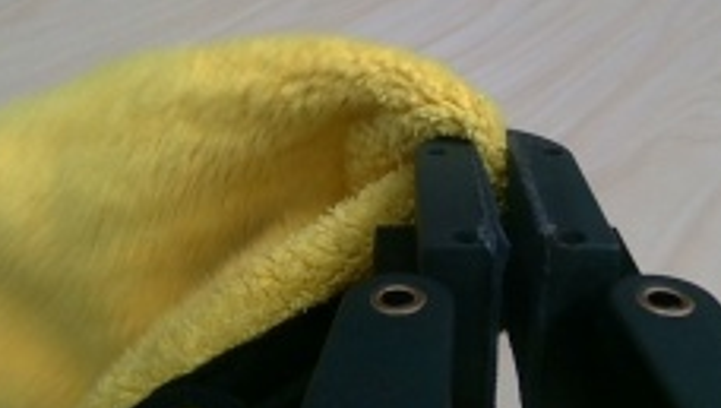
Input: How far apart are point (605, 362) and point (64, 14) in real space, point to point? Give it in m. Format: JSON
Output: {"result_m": 0.296}
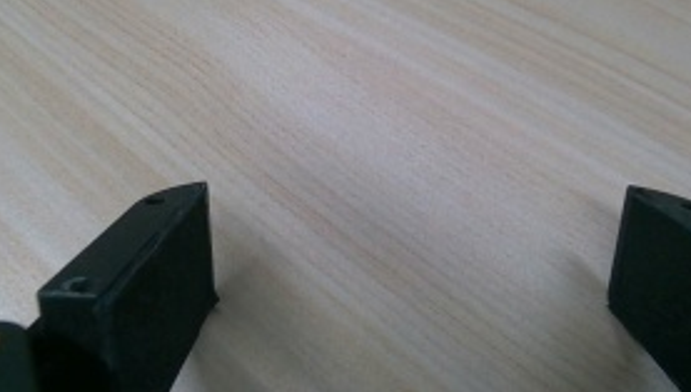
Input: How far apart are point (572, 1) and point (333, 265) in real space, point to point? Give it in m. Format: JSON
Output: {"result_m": 0.096}
